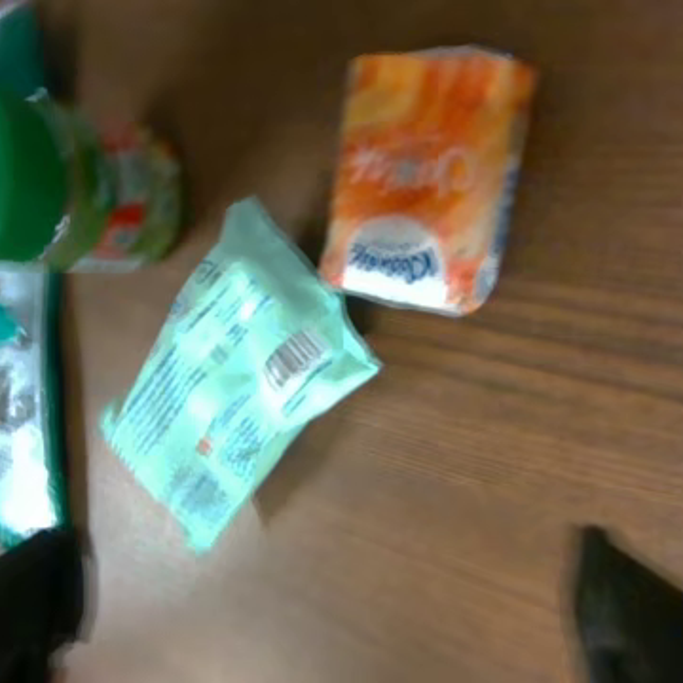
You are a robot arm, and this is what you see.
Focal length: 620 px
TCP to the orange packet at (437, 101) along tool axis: 5 inches
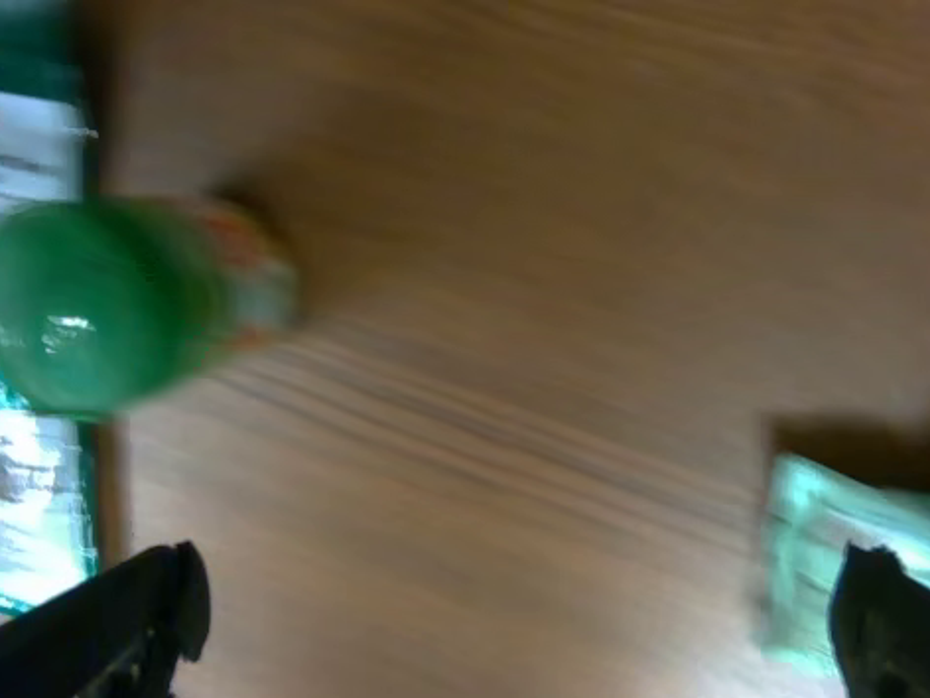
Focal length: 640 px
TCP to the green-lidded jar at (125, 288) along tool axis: 4 inches
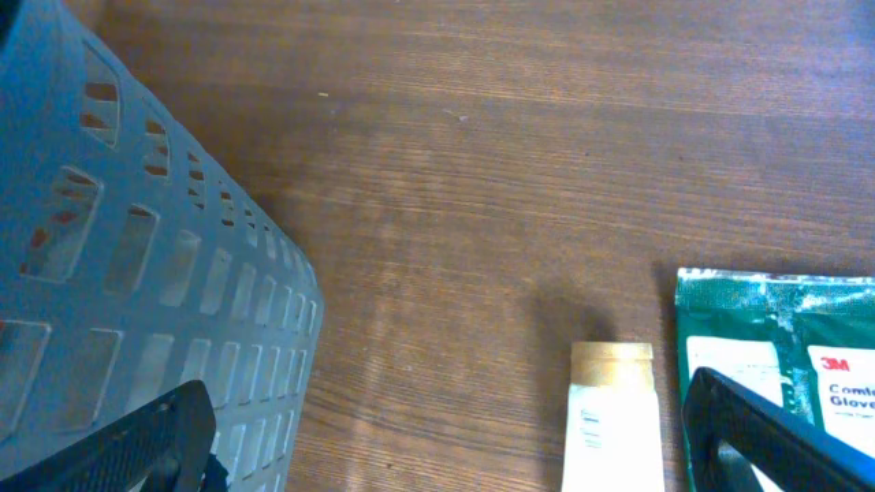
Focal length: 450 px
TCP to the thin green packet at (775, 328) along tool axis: 6 inches
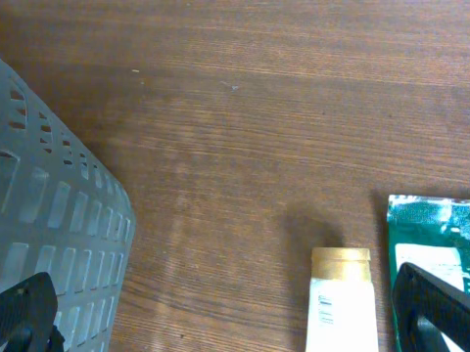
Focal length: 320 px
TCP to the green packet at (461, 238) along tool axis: 6 inches
